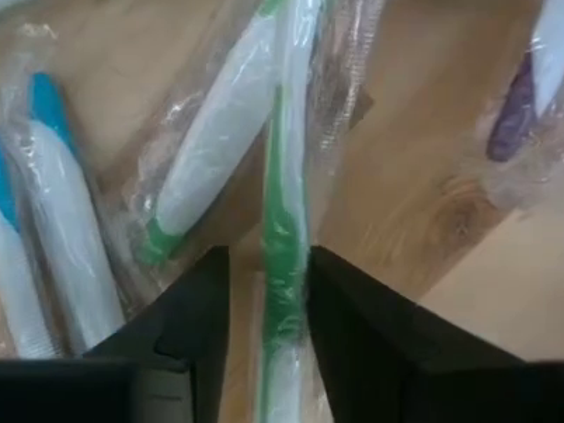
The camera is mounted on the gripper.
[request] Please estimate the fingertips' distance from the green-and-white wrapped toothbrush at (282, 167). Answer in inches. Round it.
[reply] 1
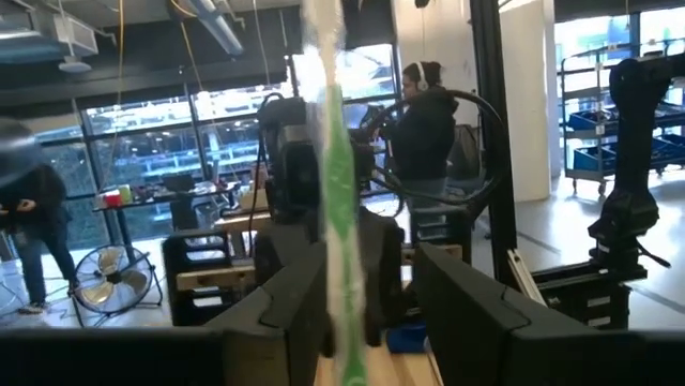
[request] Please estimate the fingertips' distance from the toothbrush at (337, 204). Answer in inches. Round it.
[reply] 1
